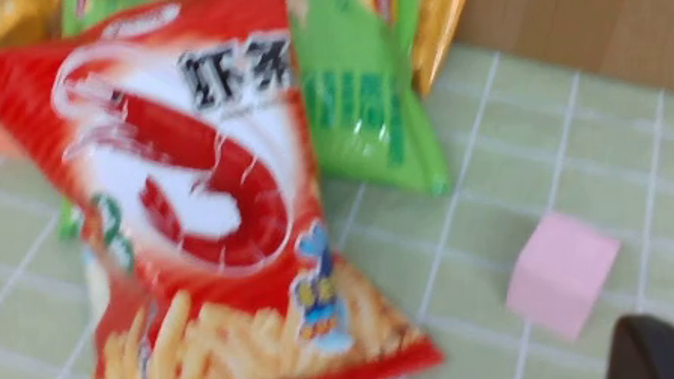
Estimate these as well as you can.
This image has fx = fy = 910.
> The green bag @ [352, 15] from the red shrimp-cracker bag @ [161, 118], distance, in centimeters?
about 13.9 cm
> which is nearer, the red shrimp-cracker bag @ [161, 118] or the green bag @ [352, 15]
the red shrimp-cracker bag
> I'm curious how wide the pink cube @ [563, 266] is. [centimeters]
about 3.8 cm
